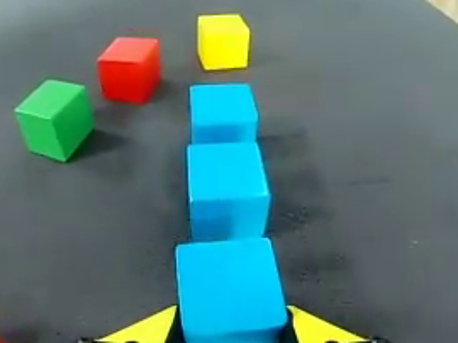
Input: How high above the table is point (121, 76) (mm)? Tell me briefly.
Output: It's 16 mm up.
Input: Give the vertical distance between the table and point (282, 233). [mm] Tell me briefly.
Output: It's 0 mm up.
